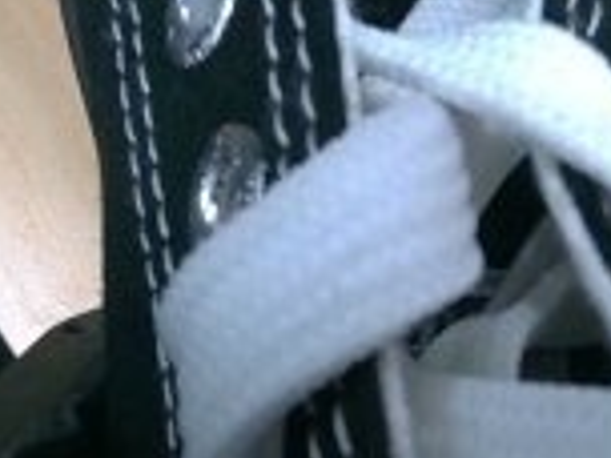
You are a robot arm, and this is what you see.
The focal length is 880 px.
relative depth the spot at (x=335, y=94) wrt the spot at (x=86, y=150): -24.6 cm
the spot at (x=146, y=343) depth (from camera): 6.8 cm
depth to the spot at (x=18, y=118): 31.2 cm
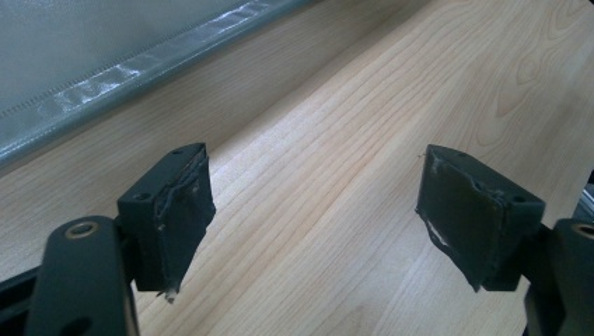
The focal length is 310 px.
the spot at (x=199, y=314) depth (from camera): 15.6 cm
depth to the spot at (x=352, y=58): 24.3 cm
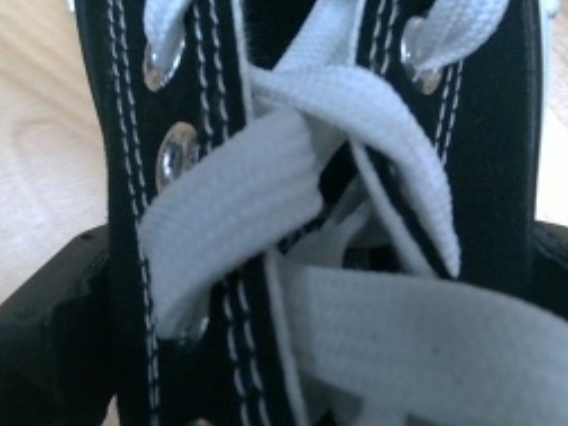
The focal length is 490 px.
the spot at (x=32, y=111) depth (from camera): 12.8 cm
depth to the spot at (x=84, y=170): 12.7 cm
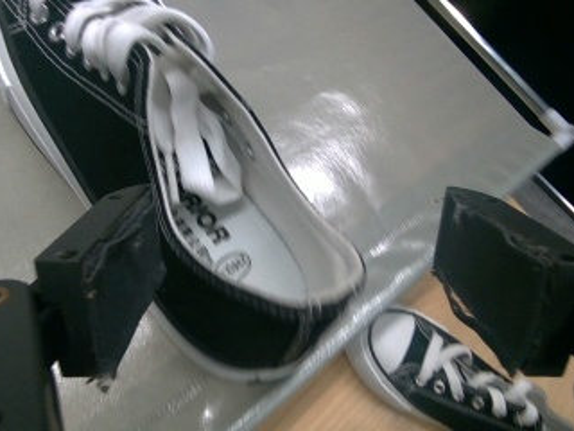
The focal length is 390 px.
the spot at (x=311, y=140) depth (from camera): 46.9 cm
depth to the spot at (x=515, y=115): 59.6 cm
